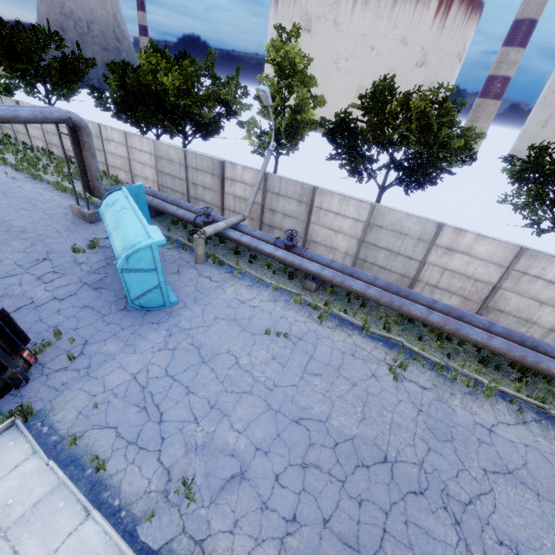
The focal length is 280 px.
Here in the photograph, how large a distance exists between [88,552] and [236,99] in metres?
23.8

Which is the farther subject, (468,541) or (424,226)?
(424,226)

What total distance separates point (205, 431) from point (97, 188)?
558 inches

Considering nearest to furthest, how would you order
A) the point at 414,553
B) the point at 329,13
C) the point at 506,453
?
the point at 414,553 < the point at 506,453 < the point at 329,13

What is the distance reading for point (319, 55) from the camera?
65.0m

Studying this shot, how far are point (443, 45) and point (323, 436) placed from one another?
289ft

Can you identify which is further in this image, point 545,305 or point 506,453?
point 545,305

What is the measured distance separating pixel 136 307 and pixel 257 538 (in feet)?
24.7

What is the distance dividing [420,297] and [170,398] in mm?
9747

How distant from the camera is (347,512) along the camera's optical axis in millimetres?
6023

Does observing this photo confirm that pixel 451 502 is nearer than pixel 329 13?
Yes

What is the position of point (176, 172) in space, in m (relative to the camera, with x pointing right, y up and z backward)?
(-6.53, 6.81, -17.94)

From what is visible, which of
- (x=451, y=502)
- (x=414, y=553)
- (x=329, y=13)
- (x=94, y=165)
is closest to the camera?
(x=414, y=553)

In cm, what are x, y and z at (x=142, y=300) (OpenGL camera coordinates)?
(-478, -82, -984)

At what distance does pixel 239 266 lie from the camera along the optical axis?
13.6 metres

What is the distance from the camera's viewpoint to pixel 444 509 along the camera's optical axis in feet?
20.7

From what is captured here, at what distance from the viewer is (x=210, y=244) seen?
1505cm

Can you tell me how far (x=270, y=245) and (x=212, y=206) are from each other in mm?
6618

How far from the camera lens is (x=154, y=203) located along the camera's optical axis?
15820 mm

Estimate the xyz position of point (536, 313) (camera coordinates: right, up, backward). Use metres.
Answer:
(10.35, -1.44, -11.09)

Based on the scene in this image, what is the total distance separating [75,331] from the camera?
9.05 meters

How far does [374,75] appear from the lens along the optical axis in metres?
63.7

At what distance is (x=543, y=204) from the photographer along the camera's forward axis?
11414 millimetres
